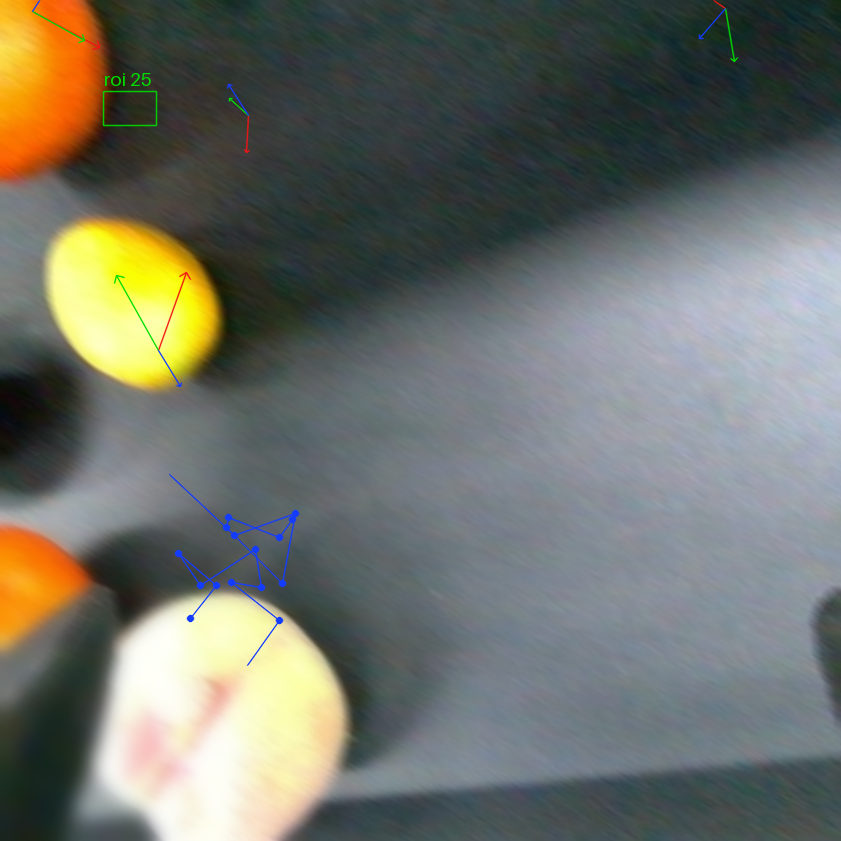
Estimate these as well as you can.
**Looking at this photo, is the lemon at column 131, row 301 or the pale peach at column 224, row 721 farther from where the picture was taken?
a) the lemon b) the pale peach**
a) the lemon

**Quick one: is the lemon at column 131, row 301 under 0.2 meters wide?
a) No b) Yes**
b) Yes

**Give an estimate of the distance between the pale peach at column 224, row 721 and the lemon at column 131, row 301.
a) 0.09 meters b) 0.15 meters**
b) 0.15 meters

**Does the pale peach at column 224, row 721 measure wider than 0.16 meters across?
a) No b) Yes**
a) No

